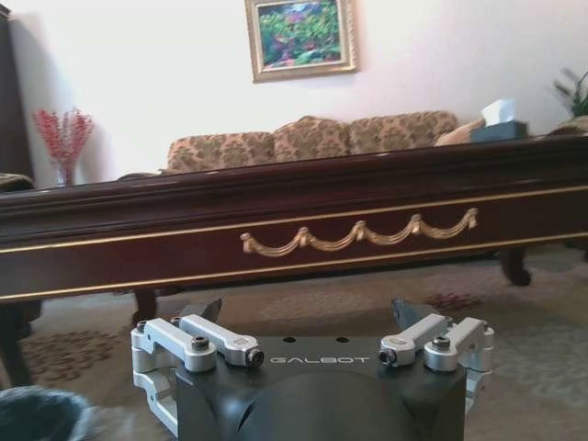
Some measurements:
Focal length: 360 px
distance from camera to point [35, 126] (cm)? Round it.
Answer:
278
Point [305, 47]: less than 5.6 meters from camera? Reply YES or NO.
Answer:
YES.
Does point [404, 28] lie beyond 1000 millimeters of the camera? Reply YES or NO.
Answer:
YES.
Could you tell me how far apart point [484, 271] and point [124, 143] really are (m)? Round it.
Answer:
2.61
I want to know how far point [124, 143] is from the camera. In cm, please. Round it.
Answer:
279
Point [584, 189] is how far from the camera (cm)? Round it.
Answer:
69
